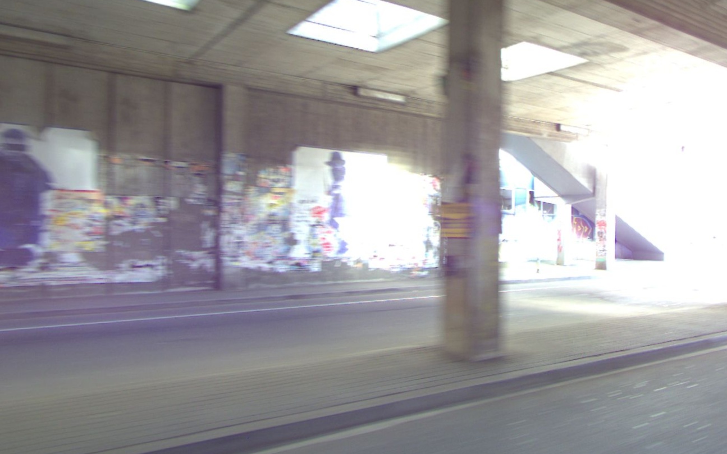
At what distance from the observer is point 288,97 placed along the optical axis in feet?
44.6

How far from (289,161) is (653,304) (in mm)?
8554

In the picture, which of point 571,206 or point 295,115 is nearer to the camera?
point 295,115

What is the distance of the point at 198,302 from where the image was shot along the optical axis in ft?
35.9

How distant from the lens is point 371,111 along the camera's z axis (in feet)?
48.7

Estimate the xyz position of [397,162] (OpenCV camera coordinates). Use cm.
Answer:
(97, -171, 1530)

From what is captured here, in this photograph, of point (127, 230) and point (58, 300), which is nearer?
point (58, 300)

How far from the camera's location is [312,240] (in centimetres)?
1398

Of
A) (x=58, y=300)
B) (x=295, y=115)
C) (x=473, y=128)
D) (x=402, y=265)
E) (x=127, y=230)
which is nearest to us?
(x=473, y=128)

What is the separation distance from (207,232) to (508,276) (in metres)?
8.52

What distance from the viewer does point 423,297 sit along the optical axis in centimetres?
1139

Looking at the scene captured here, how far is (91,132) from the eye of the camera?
11.4 metres

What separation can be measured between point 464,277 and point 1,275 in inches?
366

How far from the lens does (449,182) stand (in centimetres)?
564

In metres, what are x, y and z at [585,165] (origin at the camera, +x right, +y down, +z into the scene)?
(8.36, -2.23, 20.40)

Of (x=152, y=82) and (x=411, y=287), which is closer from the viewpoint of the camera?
(x=152, y=82)

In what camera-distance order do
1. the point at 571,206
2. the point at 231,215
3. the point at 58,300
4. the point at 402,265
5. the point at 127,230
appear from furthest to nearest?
the point at 571,206
the point at 402,265
the point at 231,215
the point at 127,230
the point at 58,300

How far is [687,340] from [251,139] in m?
9.83

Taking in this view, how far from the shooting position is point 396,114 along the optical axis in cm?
1526

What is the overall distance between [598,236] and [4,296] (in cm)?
1810

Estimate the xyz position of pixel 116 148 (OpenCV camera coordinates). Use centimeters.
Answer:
(-507, -154, 1164)

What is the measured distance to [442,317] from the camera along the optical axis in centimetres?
583

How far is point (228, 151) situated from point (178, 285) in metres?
3.03
